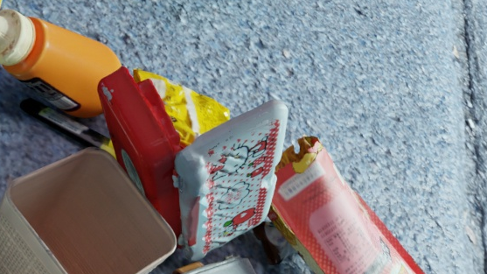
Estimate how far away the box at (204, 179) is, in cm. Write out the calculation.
Endpoints: (102, 79), (277, 262)
Physical size ≈ 18.4 cm
Size in pixels = √((277 − 102)² + (262 − 79)²) = 253 px
Focal length ≈ 800 px
Depth = focal length × physical size ÷ size in pixels = 800 × 18.4 ÷ 253 = 58.2 cm
